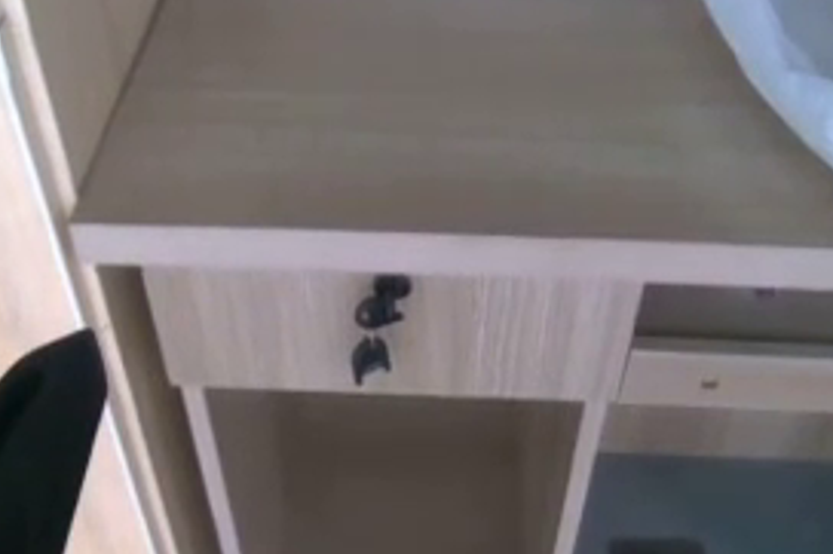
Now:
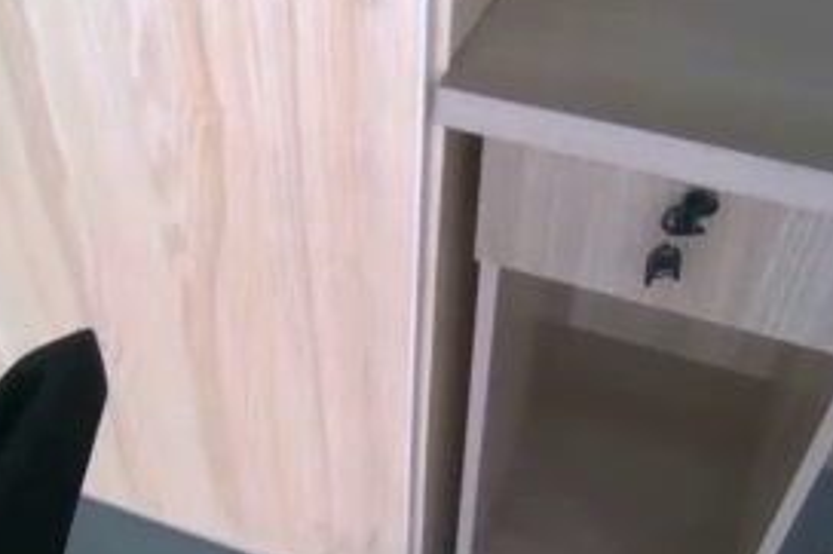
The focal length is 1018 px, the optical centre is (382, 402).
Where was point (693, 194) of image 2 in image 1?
[382, 282]
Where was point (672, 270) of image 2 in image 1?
[381, 362]
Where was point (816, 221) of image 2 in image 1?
[512, 282]
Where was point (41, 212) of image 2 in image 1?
out of view
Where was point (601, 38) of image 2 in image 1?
[245, 124]
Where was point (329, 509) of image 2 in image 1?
out of view
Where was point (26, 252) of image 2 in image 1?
out of view
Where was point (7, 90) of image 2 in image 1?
out of view
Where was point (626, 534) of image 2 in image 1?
out of view
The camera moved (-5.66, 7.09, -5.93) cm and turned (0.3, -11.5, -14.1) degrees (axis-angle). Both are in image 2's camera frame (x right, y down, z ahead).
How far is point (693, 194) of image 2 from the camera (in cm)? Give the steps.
In image 1: (382, 282)
Lens distortion: small
Without the rotation = (382, 282) rotated by (-0.3, 11.5, 14.1) degrees = (617, 314)
Parallax in y = 314 - 194 = 120 px
Pixels from centre = 314 - 402 = -88 px
Depth = (focal length · move down - pixels from centre · move ahead) / parallax = (1018 · 7.09 - (-88) · (-5.93)) / 120 = (7217.62 - 521.84) / 120 = 6695.78 / 120 = 55.8 cm
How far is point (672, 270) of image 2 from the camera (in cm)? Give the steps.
In image 1: (381, 362)
Lens distortion: small
Without the rotation = (381, 362) rotated by (-0.3, 11.5, 14.1) degrees = (595, 393)
Parallax in y = 393 - 270 = 123 px
Pixels from centre = 393 - 402 = -9 px
Depth = (focal length · move down - pixels from centre · move ahead) / parallax = (1018 · 7.09 - (-9) · (-5.93)) / 123 = (7217.62 - 53.37) / 123 = 7164.25 / 123 = 58.2 cm
